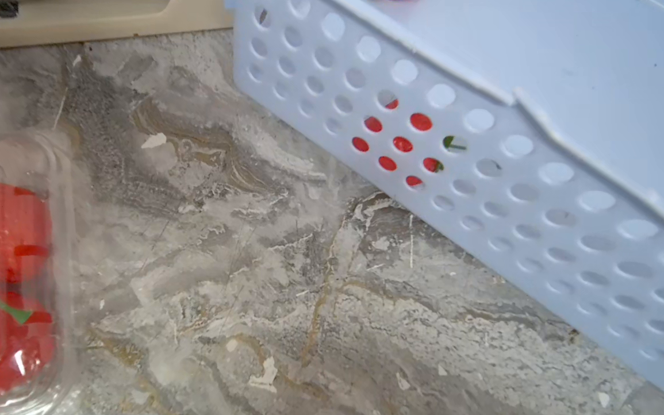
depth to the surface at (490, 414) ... 18.2 cm
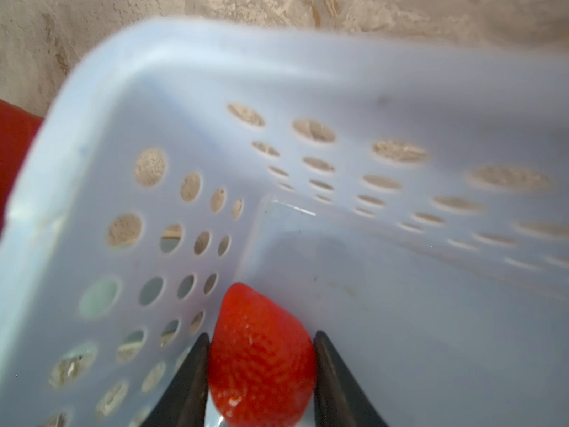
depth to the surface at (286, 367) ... 7.6 cm
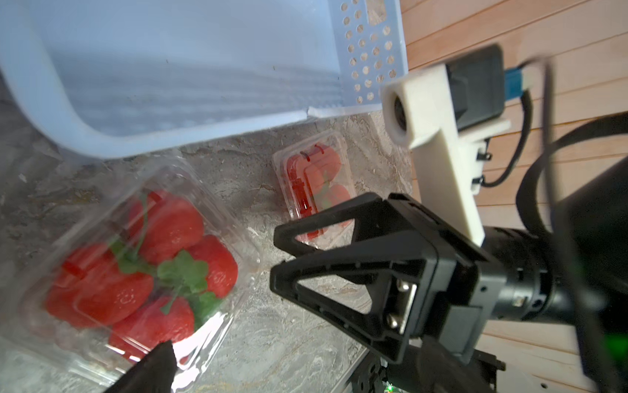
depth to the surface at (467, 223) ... 13.6 cm
